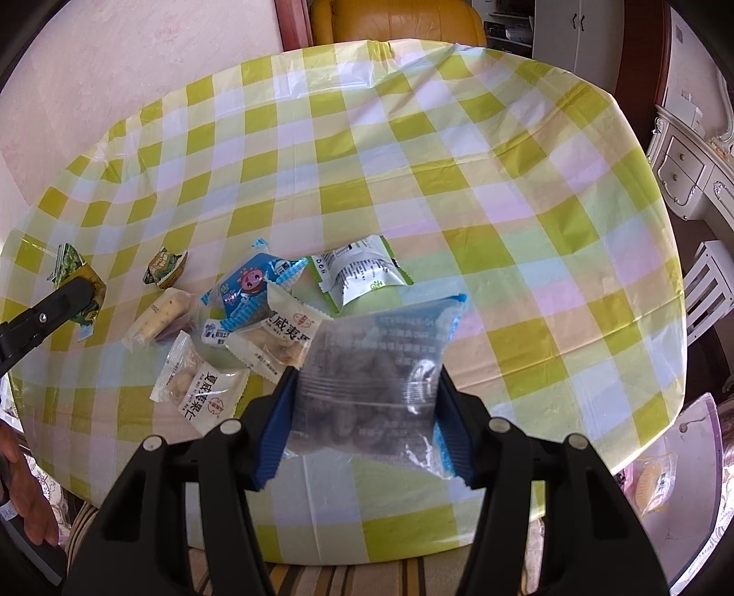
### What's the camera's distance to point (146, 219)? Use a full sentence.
Point (146, 219) has a depth from the camera of 33.8 cm.

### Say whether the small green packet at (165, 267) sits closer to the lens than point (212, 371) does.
no

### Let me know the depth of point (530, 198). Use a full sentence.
Seen from the camera, point (530, 198) lies at a depth of 26.3 cm.

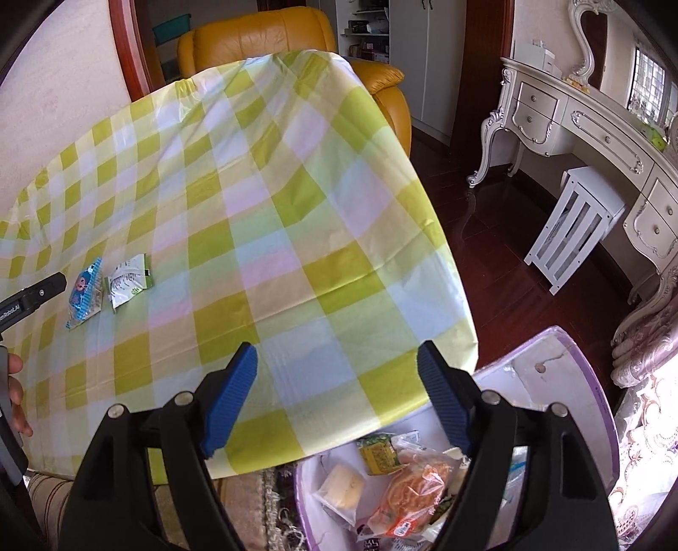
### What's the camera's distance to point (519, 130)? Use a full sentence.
Point (519, 130) has a depth from the camera of 84.1 cm.

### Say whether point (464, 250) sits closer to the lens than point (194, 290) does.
no

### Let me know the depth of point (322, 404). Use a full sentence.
Seen from the camera, point (322, 404) lies at a depth of 16.9 cm.

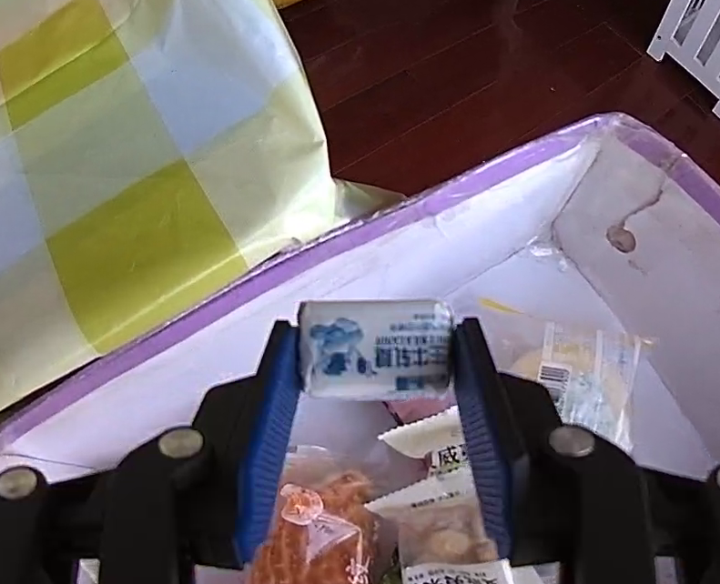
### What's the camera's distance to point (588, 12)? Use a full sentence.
Point (588, 12) has a depth from the camera of 102.9 cm.

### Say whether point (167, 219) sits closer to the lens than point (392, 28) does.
yes

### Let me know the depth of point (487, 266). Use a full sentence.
Seen from the camera, point (487, 266) lies at a depth of 30.5 cm.

